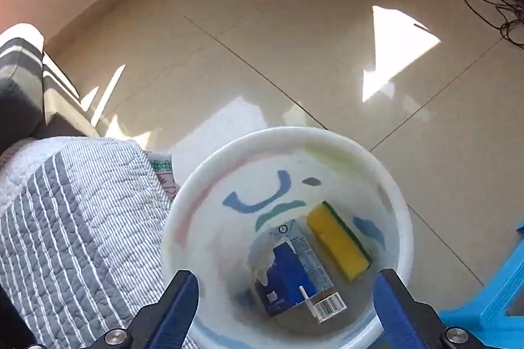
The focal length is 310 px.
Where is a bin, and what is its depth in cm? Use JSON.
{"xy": [194, 213], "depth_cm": 25.5}
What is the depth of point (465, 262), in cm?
46.0
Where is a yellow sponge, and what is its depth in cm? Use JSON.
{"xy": [337, 240], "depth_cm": 32.8}
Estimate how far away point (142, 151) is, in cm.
36.9
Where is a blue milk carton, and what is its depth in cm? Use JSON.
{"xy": [292, 276], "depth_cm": 32.5}
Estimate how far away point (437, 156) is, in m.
0.544
